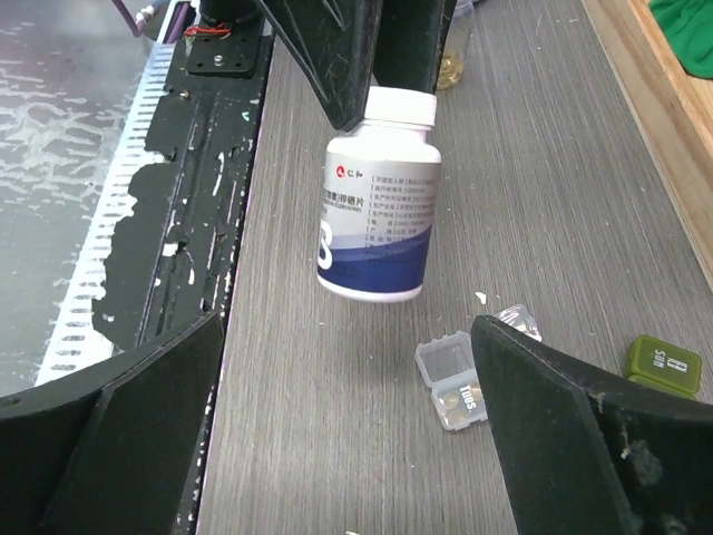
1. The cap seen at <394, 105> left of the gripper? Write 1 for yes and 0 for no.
0
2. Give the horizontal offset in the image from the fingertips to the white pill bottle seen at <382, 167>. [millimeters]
Right 15 millimeters
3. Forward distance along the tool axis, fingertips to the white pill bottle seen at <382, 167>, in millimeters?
About 57 millimeters
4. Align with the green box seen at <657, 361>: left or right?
Right
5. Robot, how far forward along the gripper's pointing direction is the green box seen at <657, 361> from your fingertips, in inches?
About 2.1 inches
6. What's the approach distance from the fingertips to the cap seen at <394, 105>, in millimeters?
About 75 millimeters
